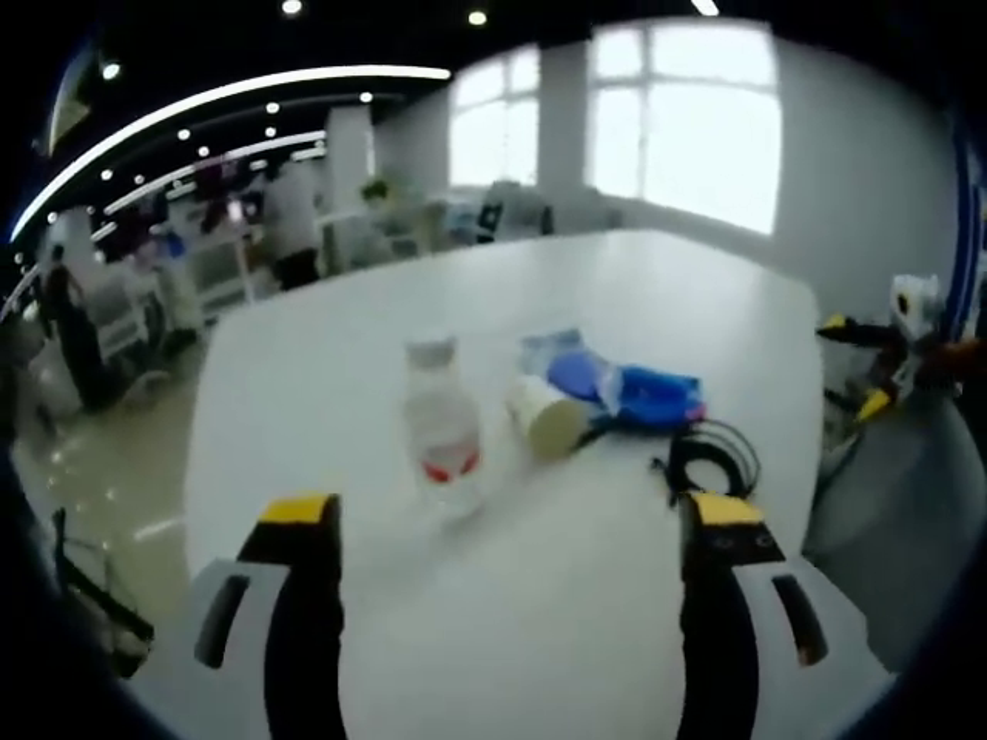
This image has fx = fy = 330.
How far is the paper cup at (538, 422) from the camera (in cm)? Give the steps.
Actual span ~ 5.9 cm
Endpoints: (526, 441), (560, 392)
Span in the image = sqrt((560 - 526)**2 + (441 - 392)**2) = 60 px
Depth = focal length * actual span / span in the image = 330 * 5.9 / 60 = 32.5 cm
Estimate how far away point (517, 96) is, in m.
2.83
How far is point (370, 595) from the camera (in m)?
0.20
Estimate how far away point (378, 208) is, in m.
2.77
